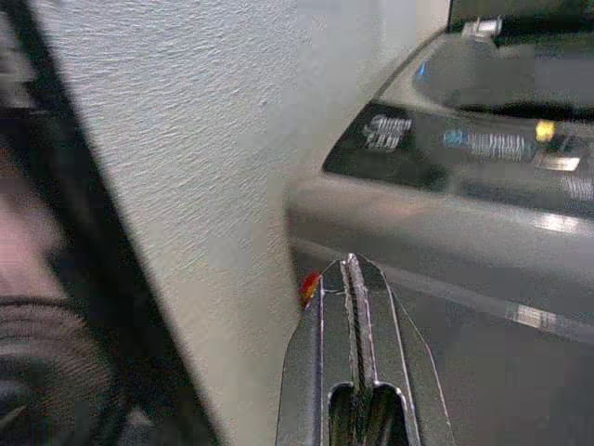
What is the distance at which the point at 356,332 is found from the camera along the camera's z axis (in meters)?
0.08

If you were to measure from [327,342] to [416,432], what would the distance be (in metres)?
0.02

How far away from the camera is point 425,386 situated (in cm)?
6.6

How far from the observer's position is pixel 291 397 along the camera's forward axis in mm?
66

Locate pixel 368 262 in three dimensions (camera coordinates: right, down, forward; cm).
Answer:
(1.8, 1.0, 9.8)

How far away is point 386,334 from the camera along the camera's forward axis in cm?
7.5

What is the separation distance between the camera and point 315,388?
0.218ft

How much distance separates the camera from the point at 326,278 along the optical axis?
0.09m

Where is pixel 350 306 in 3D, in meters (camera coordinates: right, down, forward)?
(0.012, 0.018, 0.084)

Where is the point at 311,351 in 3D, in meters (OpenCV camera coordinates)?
(0.003, 0.025, 0.074)

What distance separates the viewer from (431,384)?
0.220ft

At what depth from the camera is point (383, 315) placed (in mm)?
79

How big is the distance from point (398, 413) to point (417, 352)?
1.3 centimetres

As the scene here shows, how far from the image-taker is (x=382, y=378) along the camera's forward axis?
67 millimetres

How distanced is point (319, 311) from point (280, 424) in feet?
0.09
